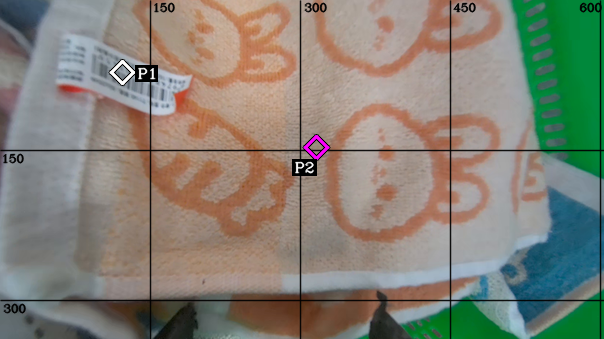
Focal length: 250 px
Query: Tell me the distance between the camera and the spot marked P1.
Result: roughly 7.8 centimetres
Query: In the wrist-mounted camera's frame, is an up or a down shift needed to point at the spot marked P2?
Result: up
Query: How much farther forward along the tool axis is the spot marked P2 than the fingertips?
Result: roughly 2.9 centimetres
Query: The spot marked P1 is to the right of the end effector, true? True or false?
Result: false
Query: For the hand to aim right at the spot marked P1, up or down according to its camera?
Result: up
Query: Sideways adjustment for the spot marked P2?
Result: 1.6 centimetres to the right
